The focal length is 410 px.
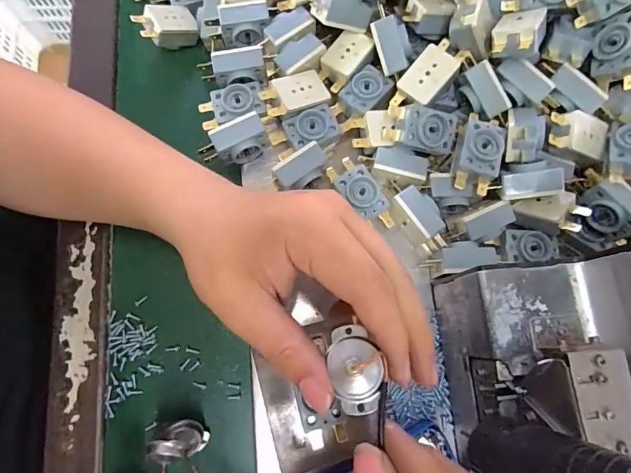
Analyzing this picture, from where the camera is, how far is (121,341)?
287mm

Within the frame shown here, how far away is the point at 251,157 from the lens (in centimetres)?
29.4

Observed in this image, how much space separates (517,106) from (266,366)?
0.793 ft

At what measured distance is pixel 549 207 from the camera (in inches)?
10.69

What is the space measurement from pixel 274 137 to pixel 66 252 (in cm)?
17.5

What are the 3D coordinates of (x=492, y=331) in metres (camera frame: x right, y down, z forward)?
(0.089, 0.048, 0.202)

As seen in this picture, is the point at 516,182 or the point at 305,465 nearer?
the point at 305,465

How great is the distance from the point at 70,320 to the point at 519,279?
0.29m

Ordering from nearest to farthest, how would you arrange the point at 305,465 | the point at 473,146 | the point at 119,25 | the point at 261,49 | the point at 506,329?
1. the point at 506,329
2. the point at 305,465
3. the point at 473,146
4. the point at 261,49
5. the point at 119,25

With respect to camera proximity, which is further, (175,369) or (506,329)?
(175,369)

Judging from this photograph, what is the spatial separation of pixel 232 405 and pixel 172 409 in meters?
0.04

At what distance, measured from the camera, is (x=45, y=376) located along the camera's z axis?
279 millimetres

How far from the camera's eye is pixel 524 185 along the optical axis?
0.27 metres

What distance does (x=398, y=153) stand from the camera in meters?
0.28

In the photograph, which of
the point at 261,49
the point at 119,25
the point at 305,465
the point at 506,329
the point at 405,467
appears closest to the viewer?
the point at 405,467

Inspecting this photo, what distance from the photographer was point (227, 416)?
0.922ft

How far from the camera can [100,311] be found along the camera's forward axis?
290 mm

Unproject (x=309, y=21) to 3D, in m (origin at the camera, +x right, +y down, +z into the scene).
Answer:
(-0.004, -0.160, 0.301)

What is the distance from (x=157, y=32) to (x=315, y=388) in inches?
11.65

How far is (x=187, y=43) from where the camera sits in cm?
33.9

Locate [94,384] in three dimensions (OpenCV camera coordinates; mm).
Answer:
(-152, 102, 278)

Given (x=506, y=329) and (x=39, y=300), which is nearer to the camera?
(x=506, y=329)

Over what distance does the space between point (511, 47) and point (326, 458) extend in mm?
276
